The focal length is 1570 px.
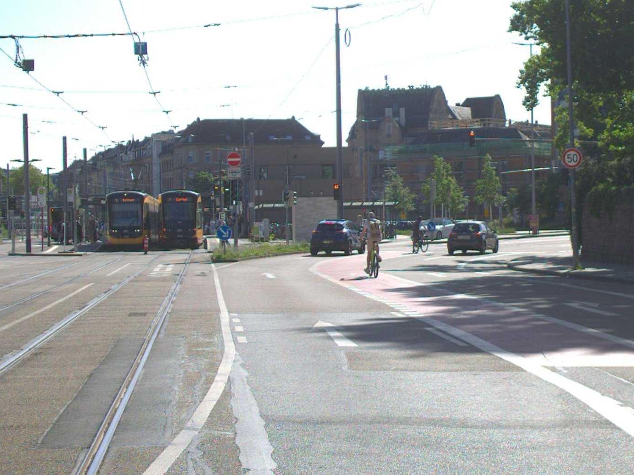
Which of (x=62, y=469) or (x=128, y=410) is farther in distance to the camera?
(x=128, y=410)

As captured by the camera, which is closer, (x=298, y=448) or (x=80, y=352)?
(x=298, y=448)

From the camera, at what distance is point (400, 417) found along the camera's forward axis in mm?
12230

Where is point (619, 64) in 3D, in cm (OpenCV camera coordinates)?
(978, -554, 5073)

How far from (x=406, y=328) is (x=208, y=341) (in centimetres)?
311

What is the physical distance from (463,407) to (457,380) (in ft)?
6.61

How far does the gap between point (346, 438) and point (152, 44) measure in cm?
2762

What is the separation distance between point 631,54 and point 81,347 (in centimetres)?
3443

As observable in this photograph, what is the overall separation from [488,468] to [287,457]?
1298 mm

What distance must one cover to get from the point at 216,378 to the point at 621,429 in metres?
4.69

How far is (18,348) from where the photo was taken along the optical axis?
768 inches

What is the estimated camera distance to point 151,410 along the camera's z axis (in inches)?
496

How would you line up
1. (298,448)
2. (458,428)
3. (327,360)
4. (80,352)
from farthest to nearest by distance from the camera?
(80,352), (327,360), (458,428), (298,448)

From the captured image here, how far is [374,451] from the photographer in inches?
412

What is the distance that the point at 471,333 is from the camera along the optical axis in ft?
68.6

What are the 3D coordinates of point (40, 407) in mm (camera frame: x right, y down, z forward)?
(-2283, 1395, 13015)

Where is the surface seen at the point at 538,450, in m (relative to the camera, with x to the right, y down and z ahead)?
(1.51, 1.45, 10.72)

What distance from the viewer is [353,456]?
400 inches

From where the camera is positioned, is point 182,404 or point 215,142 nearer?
point 182,404

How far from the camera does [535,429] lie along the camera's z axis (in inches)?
463

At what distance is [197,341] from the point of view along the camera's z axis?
19.6m

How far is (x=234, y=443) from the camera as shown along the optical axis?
35.2ft

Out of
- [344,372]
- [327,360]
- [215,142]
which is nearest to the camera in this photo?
[344,372]
